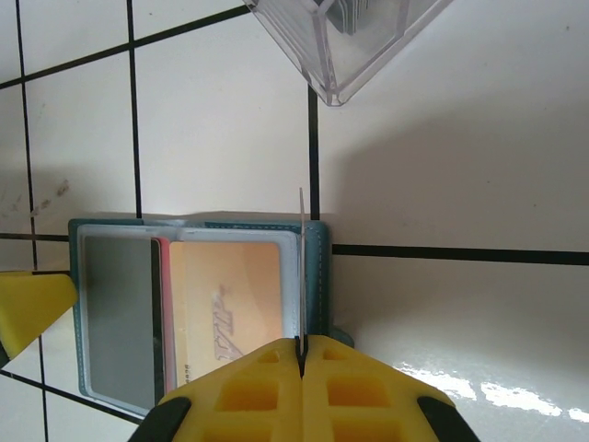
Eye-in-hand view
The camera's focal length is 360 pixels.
The real-world distance between the spot at pixel (56,206) and the spot at pixel (571,112) is approximately 10.0 inches.
The camera depth at the spot at pixel (499,50) is 4.4 inches.
The segment joining the spot at pixel (201,385) and the spot at pixel (238,34) has a length of 5.5 inches.
From the spot at pixel (499,50) to the spot at pixel (49,347) it is 11.3 inches.
Given the spot at pixel (201,385) and the spot at pixel (56,206), the farther one from the lens is the spot at pixel (56,206).
